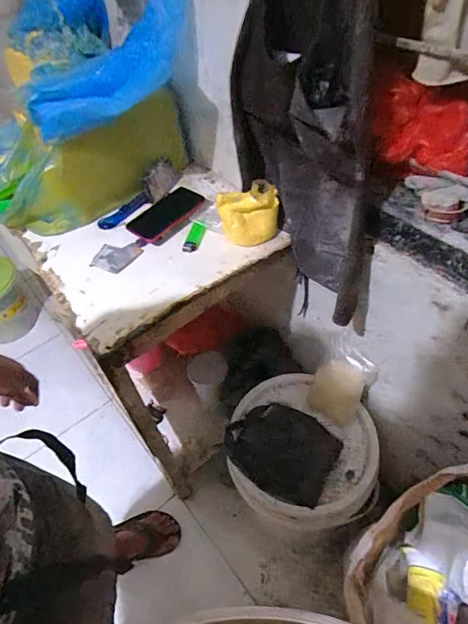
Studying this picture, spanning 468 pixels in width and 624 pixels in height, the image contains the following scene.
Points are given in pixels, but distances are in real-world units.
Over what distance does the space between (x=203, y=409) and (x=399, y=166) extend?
2.531ft

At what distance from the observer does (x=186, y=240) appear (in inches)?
29.17

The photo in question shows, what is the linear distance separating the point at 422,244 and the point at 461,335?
14.2 cm

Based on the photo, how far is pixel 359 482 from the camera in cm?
77.6

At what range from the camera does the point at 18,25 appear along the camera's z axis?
0.988 m

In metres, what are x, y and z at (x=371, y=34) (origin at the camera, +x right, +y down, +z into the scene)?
(0.154, -0.311, 0.451)

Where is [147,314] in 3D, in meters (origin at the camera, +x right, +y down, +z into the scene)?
(-0.136, 0.004, 0.621)

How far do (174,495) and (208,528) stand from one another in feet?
0.428

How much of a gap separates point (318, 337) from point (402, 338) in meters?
0.220

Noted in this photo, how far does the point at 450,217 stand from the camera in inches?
22.01

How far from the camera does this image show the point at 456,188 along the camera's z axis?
55.5 cm

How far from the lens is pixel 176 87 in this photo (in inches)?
32.09

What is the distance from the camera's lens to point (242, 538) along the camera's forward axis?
3.441ft

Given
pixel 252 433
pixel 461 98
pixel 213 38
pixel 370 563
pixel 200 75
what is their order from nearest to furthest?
pixel 370 563, pixel 461 98, pixel 213 38, pixel 200 75, pixel 252 433

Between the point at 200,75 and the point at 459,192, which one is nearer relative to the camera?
the point at 459,192

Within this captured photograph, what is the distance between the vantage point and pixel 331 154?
550 mm

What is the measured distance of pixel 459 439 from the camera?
69.8 cm

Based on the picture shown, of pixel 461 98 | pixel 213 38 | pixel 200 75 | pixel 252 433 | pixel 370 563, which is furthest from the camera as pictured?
pixel 252 433

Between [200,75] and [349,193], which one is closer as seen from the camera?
[349,193]

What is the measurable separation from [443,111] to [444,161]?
0.229 feet

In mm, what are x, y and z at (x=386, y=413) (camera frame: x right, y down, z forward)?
(325, 216, 845)

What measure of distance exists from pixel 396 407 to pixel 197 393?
1.718 feet

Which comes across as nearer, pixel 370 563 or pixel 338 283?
pixel 370 563
